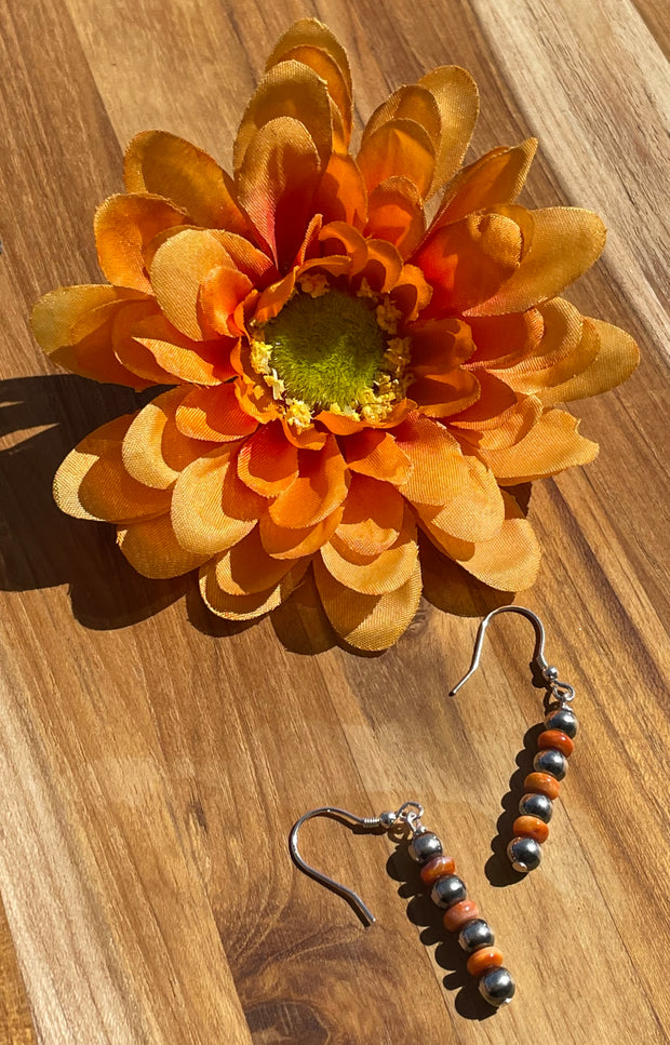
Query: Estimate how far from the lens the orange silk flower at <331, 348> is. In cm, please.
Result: 20.9 cm.
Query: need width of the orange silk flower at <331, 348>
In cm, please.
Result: The orange silk flower at <331, 348>: about 7.8 cm.
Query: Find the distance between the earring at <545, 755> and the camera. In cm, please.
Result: 21.5 cm or so.
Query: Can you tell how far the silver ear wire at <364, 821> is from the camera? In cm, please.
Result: Around 21.1 cm.
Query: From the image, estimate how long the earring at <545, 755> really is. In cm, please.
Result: Around 3.5 cm long.
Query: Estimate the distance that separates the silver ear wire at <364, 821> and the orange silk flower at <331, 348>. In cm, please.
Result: About 6.4 cm.
